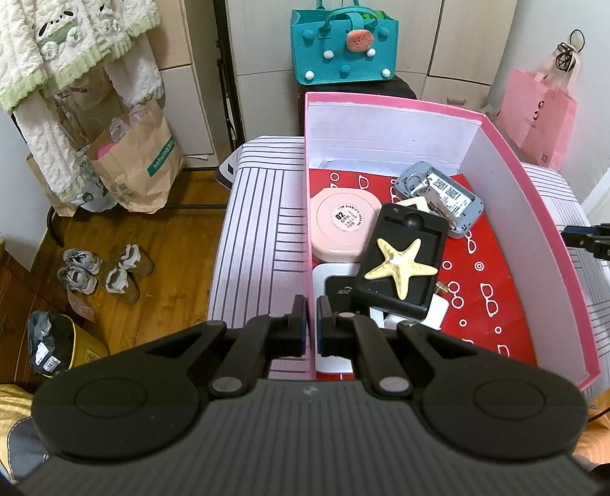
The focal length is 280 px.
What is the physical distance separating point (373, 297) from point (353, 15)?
0.767 metres

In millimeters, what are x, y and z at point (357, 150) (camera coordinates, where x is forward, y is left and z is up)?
(313, -56, 97)

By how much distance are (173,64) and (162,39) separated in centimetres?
12.0

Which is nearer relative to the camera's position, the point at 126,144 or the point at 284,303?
the point at 284,303

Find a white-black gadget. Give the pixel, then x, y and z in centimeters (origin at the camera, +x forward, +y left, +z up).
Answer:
(332, 286), at (23.8, -2.1, -4.4)

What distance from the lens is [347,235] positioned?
25.2 cm

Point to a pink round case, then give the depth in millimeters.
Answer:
[345, 225], 257 millimeters

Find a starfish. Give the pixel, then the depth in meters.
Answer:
(398, 265), 0.209 meters

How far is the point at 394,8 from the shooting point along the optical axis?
700 mm

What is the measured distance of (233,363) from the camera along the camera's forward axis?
65mm

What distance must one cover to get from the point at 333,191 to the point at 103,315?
112.0 centimetres

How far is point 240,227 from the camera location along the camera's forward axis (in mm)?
295

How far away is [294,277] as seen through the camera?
0.260 metres

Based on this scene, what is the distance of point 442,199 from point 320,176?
0.138m

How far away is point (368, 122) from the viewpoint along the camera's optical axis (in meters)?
0.284

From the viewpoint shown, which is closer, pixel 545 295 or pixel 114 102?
pixel 545 295

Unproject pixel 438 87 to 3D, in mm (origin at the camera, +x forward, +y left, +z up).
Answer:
(979, -545, 610)

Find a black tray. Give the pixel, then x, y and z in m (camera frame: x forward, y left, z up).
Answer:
[431, 237], at (0.226, -0.105, -0.002)

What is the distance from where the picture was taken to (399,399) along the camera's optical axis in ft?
0.177

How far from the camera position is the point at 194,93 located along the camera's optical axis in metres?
0.996

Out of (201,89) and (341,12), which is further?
(201,89)

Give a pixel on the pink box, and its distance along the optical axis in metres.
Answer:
[507,153], 0.234 metres
